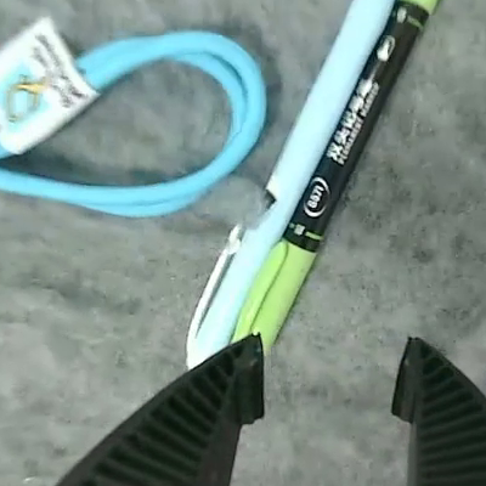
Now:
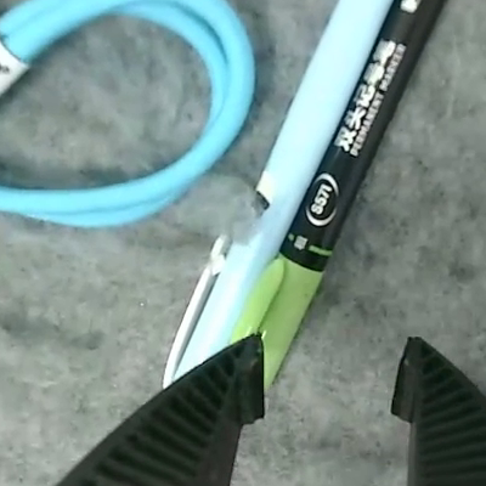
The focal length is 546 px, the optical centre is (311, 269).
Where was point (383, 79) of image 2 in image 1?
[363, 108]
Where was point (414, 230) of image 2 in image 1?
[386, 222]
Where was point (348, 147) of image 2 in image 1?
[336, 158]
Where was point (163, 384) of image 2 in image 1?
[186, 346]
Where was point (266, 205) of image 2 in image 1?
[273, 201]
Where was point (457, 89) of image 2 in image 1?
[418, 116]
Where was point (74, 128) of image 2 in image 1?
[129, 139]
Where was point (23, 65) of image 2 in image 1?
[96, 93]
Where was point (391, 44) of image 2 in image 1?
[369, 82]
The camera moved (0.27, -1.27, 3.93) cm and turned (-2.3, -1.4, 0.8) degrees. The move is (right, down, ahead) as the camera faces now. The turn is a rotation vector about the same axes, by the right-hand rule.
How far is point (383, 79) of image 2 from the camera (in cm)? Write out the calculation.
Match in image 1: (363, 108)
Lens distortion: small
Corrected for the turn = (363, 108) rotated by (2.3, 1.4, -0.8) degrees = (375, 83)
Shift in x = 375 - 383 = -8 px, too small to triangulate
Depth ≈ 12.3 cm
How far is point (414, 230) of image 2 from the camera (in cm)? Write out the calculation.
Match in image 1: (386, 222)
Lens distortion: small
Corrected for the turn = (386, 222) rotated by (2.3, 1.4, -0.8) degrees = (399, 198)
Shift in y = 198 - 230 = -32 px
Pixels from centre = 198 - 269 = -71 px
Depth = (focal length × move down - pixels from centre × move ahead) / shift = (546 × (-1.27) - (-71) × 3.93) / (-32) = (-693.42 - (-279.03)) / (-32) = -414.39 / (-32) = 12.9 cm
